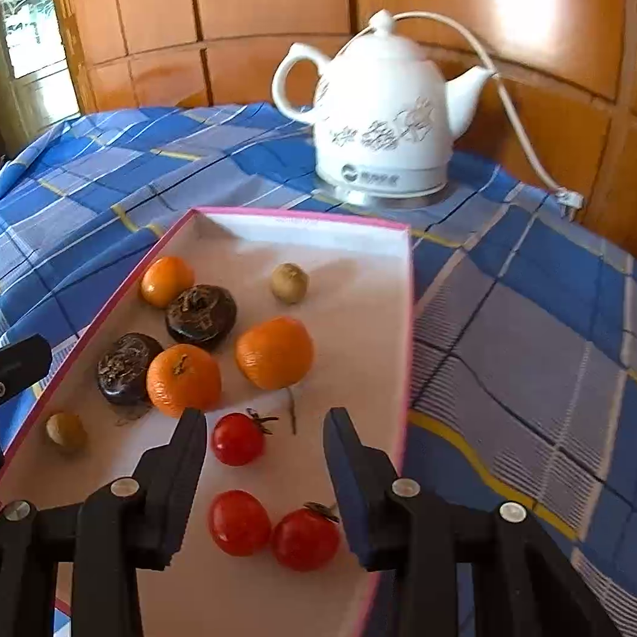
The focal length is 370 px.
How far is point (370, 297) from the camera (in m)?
0.25
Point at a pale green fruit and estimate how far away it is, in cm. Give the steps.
Pixel: (288, 282)
Opposite edges: (289, 263), (289, 305)
Apparent span = 305 - 263 = 42 px
Actual span ≈ 2.8 cm
Depth = focal length * actual span / apparent span = 370 * 2.8 / 42 = 24.7 cm
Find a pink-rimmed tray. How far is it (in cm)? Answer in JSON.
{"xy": [405, 320], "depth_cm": 20.1}
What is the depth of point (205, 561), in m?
0.14
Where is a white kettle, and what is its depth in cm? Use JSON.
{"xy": [384, 121], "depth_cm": 28.2}
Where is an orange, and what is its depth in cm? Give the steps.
Pixel: (167, 281)
Opposite edges: (143, 298), (186, 262)
Apparent span = sqrt((186 - 143)^2 + (298 - 262)^2) = 56 px
Actual span ≈ 3.9 cm
Depth = focal length * actual span / apparent span = 370 * 3.9 / 56 = 25.8 cm
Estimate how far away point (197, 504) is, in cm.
16.1
